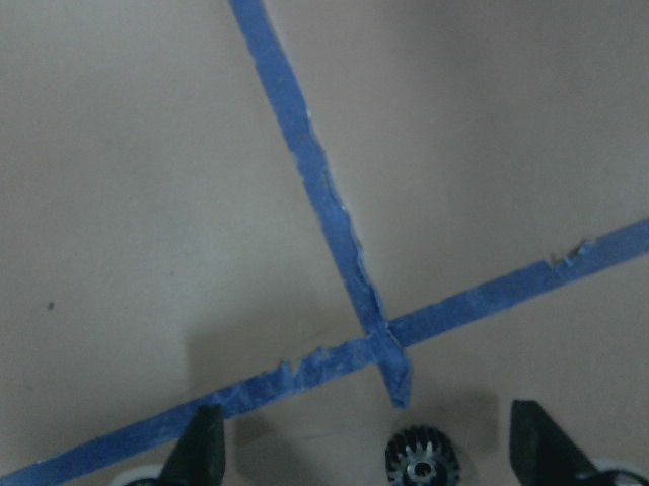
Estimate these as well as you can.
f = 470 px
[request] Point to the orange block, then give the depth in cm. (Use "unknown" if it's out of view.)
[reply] unknown
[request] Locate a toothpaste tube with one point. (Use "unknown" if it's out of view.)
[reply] unknown
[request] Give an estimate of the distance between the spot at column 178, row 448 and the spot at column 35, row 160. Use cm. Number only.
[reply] 9.5
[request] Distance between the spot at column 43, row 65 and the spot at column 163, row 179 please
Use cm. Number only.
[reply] 4.8
